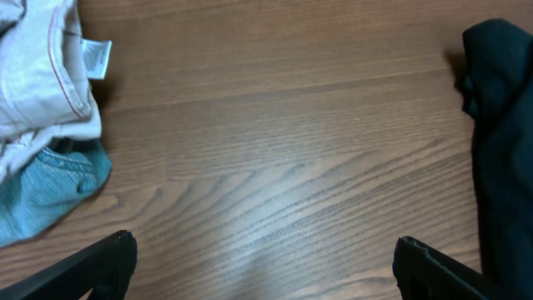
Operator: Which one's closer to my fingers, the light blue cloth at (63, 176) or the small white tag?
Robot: light blue cloth
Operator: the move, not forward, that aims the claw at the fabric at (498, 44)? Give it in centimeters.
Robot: 27.2 to the right, then 4.6 up
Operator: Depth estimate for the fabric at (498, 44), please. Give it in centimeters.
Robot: 31.6
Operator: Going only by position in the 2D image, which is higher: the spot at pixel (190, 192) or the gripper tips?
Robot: the spot at pixel (190, 192)
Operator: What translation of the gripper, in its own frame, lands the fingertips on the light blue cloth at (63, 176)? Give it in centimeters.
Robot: 15.1 to the left, then 3.2 down, then 9.9 forward
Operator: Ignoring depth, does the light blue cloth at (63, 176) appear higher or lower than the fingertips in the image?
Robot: higher
